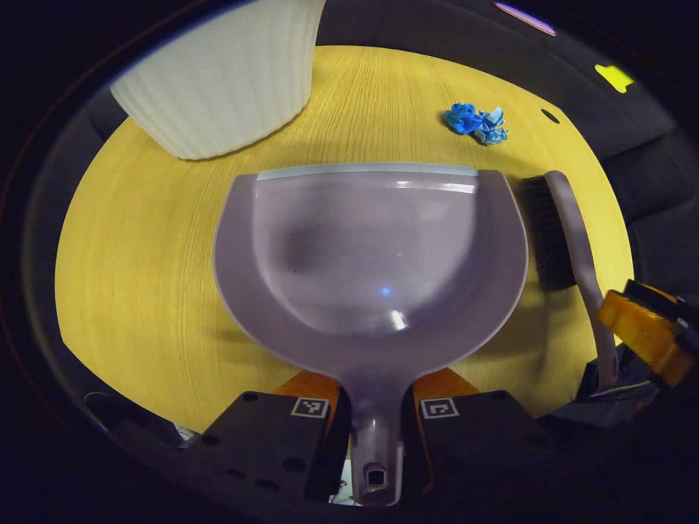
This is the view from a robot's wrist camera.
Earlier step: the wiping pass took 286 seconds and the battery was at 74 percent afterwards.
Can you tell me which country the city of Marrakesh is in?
Marrakesh is in Morocco.
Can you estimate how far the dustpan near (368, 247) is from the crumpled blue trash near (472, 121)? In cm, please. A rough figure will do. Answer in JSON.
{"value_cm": 15}
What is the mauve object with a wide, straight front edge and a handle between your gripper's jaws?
It is a dustpan.
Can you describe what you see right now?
I see a mauve dustpan at my gripper above a pale wooden table, with a brush on the right, a crumpled blue wad near the back and a white ribbed container at the upper left.
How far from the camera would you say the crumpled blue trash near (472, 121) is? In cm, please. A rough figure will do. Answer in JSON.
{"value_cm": 14}
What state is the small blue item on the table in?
Crumpled up
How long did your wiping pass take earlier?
The wiping pass took 286 seconds.
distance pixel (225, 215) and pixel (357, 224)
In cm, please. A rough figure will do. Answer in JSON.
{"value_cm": 8}
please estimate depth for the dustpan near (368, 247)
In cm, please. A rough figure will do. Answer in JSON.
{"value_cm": 13}
